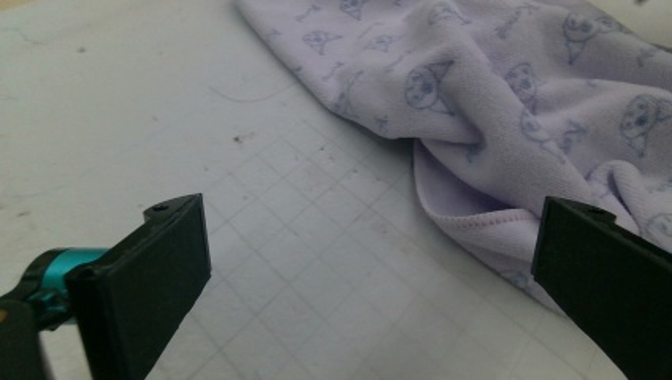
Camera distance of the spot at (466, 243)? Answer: roughly 17.0 cm
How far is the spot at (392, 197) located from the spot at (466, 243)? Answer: roughly 4.6 cm
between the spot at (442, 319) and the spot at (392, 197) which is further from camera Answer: the spot at (392, 197)
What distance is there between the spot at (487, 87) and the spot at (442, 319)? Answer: roughly 11.2 cm
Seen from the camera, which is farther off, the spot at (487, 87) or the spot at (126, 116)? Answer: the spot at (126, 116)
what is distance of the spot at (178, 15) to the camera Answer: roughly 28.6 cm
